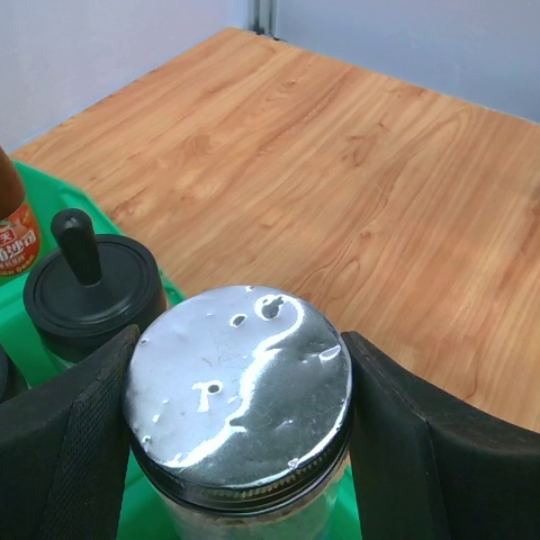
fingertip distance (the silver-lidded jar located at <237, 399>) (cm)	4
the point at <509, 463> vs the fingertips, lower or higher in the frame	lower
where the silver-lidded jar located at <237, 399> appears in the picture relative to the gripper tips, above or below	below
